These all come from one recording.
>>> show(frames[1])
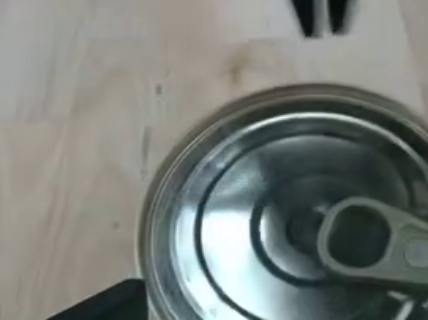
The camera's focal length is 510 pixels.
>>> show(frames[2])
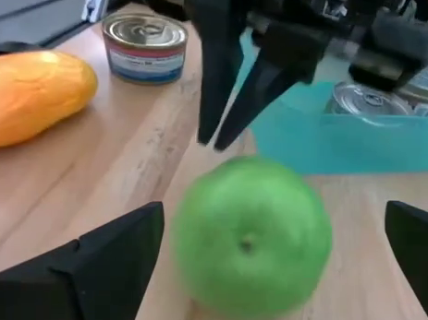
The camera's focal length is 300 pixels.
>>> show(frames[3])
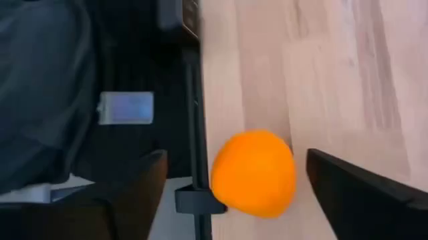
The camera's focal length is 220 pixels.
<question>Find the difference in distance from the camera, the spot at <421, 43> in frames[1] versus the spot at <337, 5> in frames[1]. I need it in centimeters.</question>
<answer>9.5</answer>
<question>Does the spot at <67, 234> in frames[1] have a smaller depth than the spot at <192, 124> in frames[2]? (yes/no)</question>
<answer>yes</answer>
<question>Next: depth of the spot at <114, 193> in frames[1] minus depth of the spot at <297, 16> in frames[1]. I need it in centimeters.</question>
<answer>8.0</answer>
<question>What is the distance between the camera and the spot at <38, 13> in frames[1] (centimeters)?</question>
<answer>26.4</answer>
